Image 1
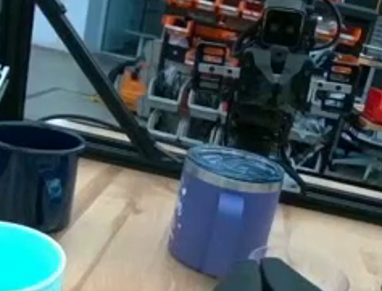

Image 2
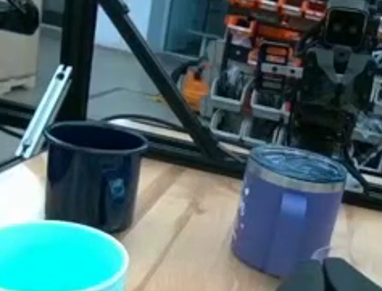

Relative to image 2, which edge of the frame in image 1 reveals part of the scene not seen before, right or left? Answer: right
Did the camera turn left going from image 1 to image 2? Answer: yes
